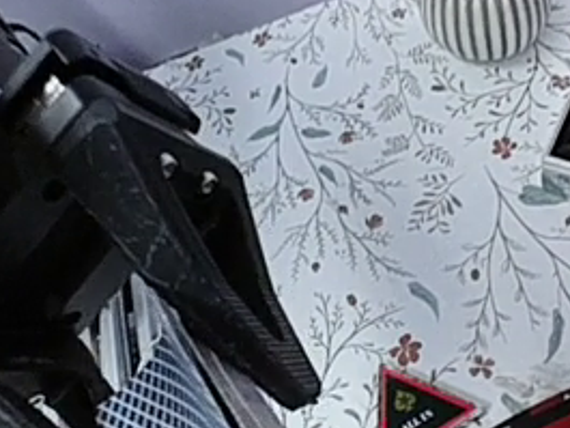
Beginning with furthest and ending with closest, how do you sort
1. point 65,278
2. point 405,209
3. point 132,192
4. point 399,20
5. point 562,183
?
point 399,20
point 405,209
point 562,183
point 65,278
point 132,192

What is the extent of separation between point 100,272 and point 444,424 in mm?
240

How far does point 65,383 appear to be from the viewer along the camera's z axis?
208mm

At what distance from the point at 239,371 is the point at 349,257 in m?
0.321

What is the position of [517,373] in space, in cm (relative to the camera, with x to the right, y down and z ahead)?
(12.9, 9.2, 39.4)

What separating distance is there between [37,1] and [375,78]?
0.337m

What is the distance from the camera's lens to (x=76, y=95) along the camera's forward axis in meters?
0.162

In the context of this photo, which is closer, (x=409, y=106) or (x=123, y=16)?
(x=409, y=106)

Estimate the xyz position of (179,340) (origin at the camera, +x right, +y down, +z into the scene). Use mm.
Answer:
(-24, 29, 165)

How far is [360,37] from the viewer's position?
0.602m

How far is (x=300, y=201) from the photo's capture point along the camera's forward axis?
0.514 meters

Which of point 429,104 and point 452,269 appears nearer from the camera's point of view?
point 452,269

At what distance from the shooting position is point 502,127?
501 mm

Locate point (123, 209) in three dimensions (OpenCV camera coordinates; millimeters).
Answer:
(-35, -1, 157)

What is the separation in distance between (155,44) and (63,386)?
564 millimetres

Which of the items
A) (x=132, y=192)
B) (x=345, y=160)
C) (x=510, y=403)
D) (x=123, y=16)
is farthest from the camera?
(x=123, y=16)

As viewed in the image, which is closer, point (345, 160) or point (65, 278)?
point (65, 278)

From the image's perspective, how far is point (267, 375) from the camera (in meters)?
0.158

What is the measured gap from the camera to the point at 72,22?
26.92 inches

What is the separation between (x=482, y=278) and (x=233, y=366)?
308mm

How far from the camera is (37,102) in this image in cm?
17.1

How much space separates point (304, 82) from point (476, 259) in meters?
0.220

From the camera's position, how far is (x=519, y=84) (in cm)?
52.0
